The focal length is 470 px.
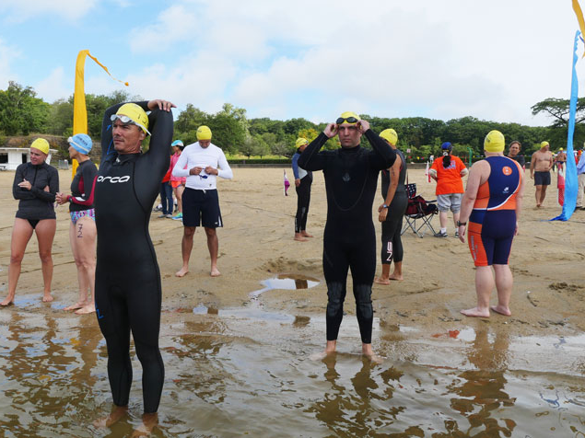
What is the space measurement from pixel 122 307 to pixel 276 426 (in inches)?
50.4

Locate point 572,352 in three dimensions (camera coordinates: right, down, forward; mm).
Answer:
(2606, 1248, 4452)

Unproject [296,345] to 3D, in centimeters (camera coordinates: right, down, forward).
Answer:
(4, 125, 465)

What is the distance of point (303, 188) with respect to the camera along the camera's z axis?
971cm

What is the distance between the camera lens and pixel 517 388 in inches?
145

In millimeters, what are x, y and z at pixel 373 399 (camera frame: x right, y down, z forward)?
(598, 1338, 3506)

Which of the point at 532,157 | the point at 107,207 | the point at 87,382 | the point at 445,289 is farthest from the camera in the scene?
the point at 532,157

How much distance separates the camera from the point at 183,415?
10.6 ft

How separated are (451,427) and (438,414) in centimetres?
16

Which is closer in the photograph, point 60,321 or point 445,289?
point 60,321

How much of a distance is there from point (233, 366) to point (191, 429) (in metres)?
1.04

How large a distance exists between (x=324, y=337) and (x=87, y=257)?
9.55 ft

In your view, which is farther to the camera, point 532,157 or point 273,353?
point 532,157

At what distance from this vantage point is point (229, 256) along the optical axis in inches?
333

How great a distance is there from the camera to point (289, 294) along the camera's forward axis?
638cm

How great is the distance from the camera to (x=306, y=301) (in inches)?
242

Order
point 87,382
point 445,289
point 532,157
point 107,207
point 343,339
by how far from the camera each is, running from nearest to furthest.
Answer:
point 107,207 < point 87,382 < point 343,339 < point 445,289 < point 532,157

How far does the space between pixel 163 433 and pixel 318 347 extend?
76.0 inches

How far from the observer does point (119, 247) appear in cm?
297

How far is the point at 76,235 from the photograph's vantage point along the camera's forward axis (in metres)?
5.45

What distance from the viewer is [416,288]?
259 inches

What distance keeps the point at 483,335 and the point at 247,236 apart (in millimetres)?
6036

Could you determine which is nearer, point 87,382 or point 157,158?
point 157,158
